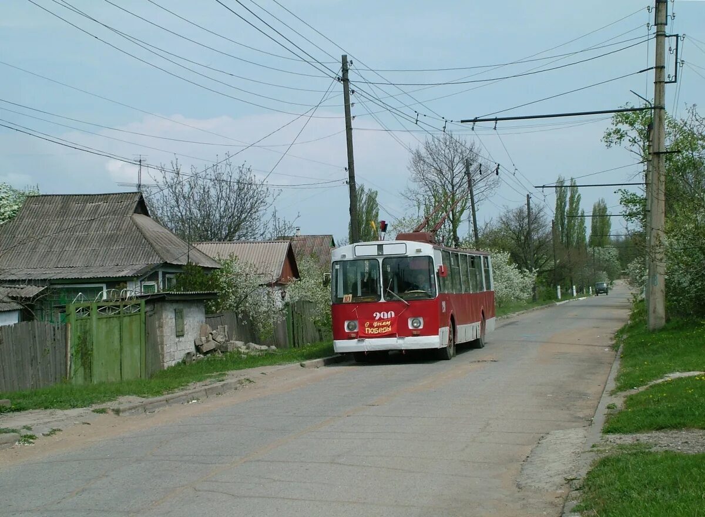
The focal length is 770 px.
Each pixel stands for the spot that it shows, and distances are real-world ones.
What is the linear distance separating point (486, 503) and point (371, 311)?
12.6 metres

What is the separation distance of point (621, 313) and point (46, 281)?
31785mm

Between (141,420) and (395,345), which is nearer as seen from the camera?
(141,420)

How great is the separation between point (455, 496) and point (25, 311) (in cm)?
1989

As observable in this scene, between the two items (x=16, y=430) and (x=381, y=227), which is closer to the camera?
(x=16, y=430)

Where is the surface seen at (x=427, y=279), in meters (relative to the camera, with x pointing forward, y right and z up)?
(19.14, 1.85, -0.53)

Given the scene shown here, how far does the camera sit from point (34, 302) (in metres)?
25.1

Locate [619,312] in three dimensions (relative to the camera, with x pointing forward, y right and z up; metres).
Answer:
(46.84, 16.17, -3.25)

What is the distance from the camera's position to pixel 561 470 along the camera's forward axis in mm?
7621

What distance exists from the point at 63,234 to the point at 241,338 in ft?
38.4

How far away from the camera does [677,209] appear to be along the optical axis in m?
23.0

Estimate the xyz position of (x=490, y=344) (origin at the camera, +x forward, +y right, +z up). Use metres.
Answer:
(25.41, 4.52, -2.83)

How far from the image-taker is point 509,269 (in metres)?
59.1

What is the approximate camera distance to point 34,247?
3238 cm

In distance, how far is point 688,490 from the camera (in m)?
5.82

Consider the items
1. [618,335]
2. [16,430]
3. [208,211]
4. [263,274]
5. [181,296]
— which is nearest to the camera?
[16,430]

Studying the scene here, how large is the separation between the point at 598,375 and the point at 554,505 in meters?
10.4

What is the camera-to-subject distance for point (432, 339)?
18.8 metres

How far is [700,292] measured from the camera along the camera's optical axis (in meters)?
22.2

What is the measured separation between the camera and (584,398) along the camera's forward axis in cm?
1295

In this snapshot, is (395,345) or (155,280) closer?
(395,345)

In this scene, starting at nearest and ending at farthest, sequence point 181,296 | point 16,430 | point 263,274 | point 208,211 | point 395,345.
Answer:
1. point 16,430
2. point 395,345
3. point 181,296
4. point 263,274
5. point 208,211

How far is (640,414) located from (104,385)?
390 inches
